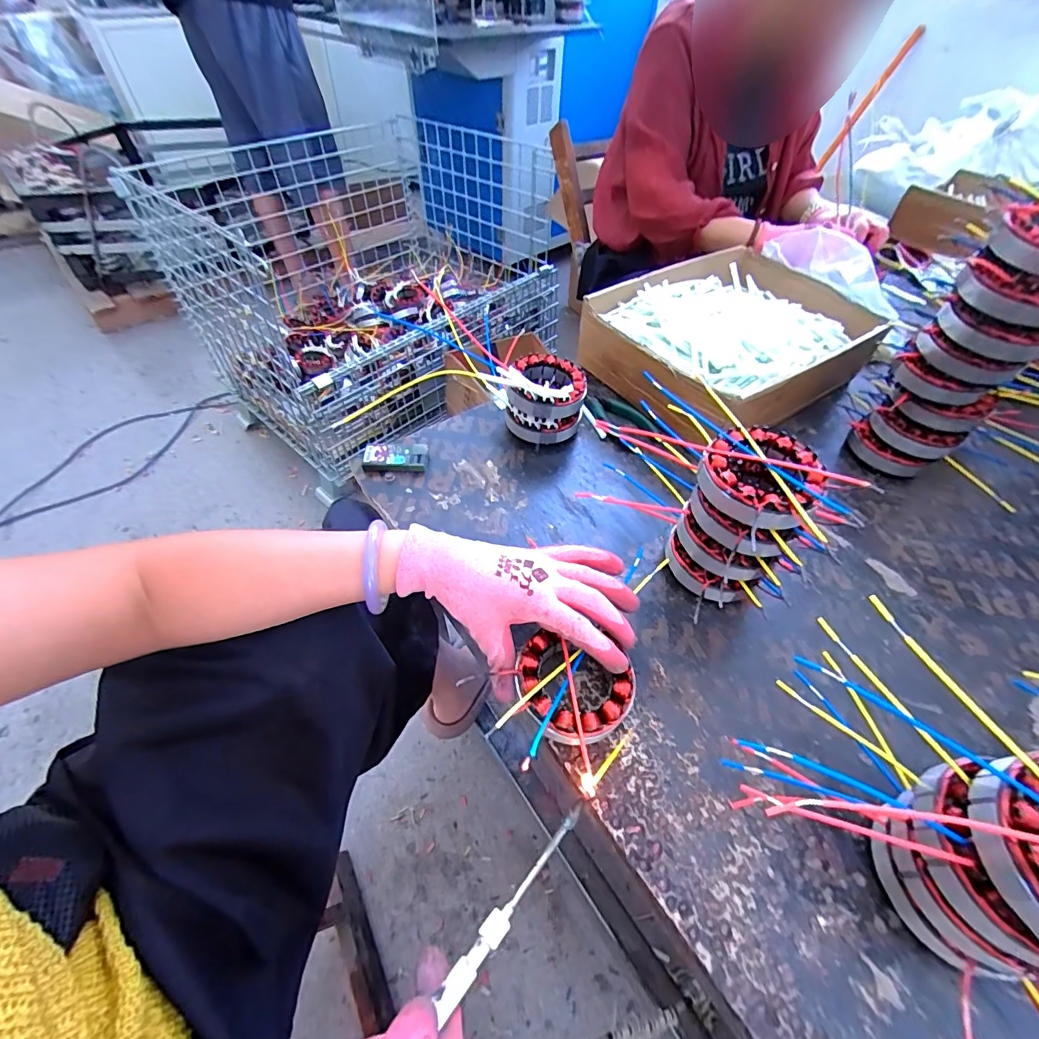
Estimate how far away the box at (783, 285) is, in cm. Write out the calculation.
Endpoints: (597, 380), (873, 312)
True size ≈ 37.0 cm
Size in pixels = √((873 - 597)² + (380 - 312)²) = 284 px
Focal length ≈ 470 px
Depth = focal length × true size / size in pixels = 470 × 37.0 / 284 = 61.2 cm
